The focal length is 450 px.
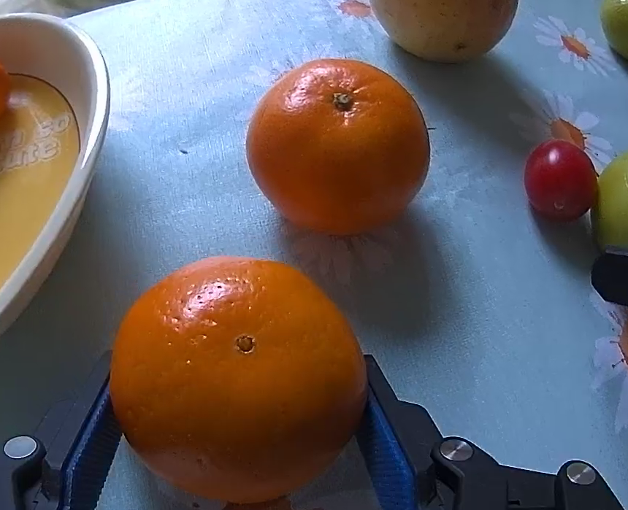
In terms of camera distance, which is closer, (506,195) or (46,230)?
(46,230)

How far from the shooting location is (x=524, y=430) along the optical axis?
0.414ft

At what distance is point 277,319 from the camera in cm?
8.7

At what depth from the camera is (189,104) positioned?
0.593ft

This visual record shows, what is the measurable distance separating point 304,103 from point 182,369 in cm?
8.1

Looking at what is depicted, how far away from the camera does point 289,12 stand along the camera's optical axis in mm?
220

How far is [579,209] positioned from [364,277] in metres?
0.090

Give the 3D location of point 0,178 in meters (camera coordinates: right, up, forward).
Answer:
(-0.126, 0.031, 0.148)

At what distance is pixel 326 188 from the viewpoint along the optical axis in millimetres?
124

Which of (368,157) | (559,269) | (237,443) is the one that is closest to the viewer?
(237,443)

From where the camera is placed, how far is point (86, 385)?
0.288 ft

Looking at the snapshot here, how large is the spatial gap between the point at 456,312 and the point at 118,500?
12.1cm

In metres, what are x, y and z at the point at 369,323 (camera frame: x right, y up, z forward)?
(0.018, -0.021, 0.140)

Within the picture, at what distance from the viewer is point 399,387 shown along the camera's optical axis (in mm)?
131

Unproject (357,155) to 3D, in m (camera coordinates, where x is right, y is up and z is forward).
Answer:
(0.012, 0.027, 0.121)

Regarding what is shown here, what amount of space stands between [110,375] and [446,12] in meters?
0.181

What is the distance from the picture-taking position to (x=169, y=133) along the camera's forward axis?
6.77 inches

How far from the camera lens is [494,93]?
0.651 feet

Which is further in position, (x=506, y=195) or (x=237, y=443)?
(x=506, y=195)

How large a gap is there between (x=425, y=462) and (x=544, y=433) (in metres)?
0.076

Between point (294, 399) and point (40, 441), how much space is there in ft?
0.165

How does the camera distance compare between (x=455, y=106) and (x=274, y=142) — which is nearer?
(x=274, y=142)

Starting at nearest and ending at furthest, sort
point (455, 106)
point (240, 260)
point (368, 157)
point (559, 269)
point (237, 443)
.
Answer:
point (237, 443)
point (240, 260)
point (368, 157)
point (559, 269)
point (455, 106)
